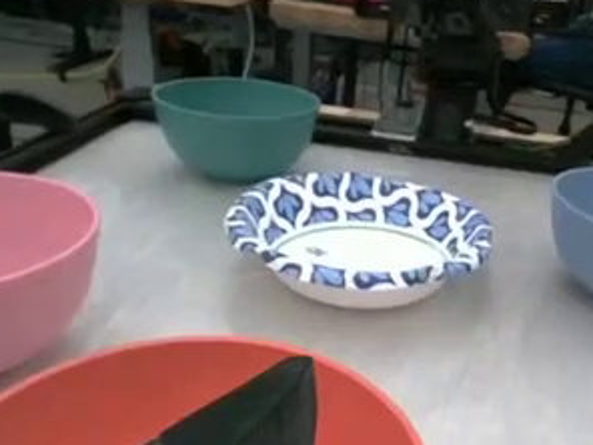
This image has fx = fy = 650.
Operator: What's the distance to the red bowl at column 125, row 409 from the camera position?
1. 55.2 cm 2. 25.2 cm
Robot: 2.
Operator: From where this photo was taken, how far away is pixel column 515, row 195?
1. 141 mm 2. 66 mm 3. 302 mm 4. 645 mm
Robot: 4.
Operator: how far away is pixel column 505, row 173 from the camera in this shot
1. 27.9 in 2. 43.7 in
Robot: 1.
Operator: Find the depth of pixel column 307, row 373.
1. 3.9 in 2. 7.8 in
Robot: 1.
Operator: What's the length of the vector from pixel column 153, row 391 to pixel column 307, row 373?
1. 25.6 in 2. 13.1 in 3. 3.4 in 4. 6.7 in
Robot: 4.
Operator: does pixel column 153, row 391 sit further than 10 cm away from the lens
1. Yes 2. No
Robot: 1.
